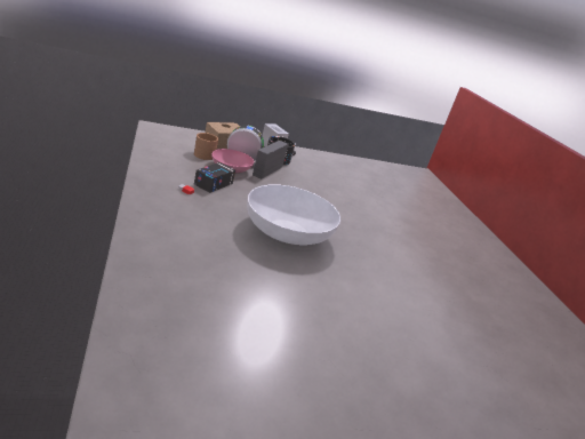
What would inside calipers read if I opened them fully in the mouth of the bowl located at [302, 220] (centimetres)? 17.5
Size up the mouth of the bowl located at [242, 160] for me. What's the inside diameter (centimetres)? 9.4
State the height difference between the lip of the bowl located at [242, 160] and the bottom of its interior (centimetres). 2.6
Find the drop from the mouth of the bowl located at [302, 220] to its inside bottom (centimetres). 5.3
